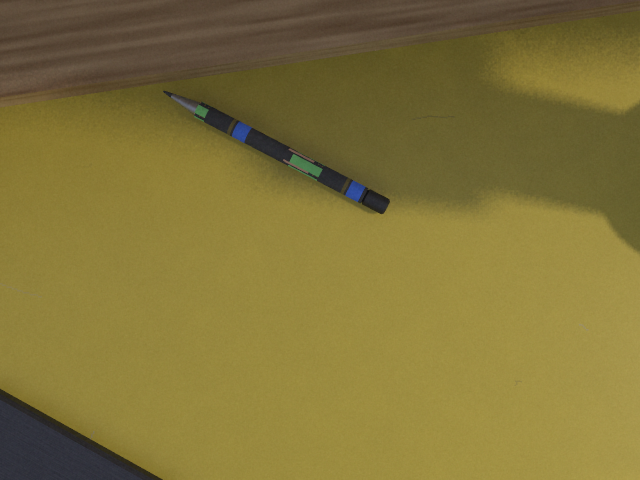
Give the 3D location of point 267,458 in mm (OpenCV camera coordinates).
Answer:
(-26, 108, 425)

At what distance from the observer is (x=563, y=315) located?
0.431 meters

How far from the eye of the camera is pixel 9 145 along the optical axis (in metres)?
0.436

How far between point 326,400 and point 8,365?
0.159m

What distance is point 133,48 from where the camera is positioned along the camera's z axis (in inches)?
16.60

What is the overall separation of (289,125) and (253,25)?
0.052 m

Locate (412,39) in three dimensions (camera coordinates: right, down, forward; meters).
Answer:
(0.046, -0.100, 0.430)

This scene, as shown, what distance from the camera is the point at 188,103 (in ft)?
1.412

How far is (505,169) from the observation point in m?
0.436

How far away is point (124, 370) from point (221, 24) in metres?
0.178

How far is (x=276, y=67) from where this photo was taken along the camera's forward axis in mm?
439

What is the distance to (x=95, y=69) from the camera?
421 millimetres

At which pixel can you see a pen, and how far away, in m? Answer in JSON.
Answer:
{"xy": [283, 153], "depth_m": 0.427}

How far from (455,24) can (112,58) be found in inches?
6.67

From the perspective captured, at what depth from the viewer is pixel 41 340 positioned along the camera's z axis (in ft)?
1.407
